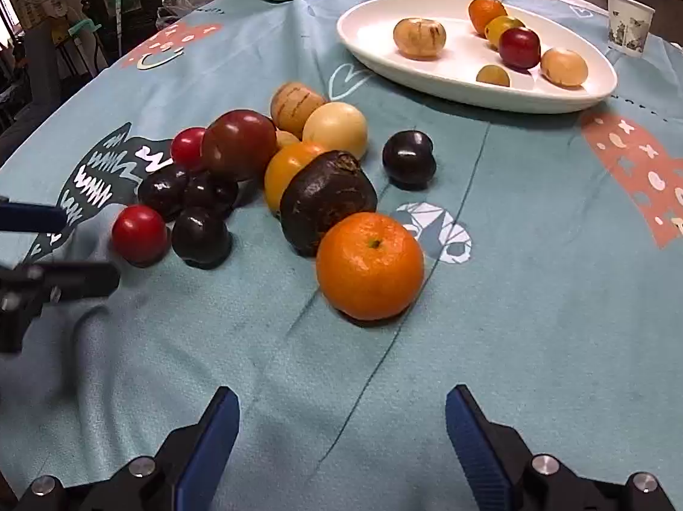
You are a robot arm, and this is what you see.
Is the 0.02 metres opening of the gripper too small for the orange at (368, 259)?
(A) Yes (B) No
(A) Yes

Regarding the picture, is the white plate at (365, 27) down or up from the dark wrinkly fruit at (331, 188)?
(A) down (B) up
(B) up

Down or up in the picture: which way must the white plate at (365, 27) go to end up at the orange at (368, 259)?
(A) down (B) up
(A) down

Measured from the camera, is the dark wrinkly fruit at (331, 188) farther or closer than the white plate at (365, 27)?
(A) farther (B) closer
(B) closer

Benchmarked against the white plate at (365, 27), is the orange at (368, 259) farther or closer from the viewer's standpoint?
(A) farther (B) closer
(B) closer

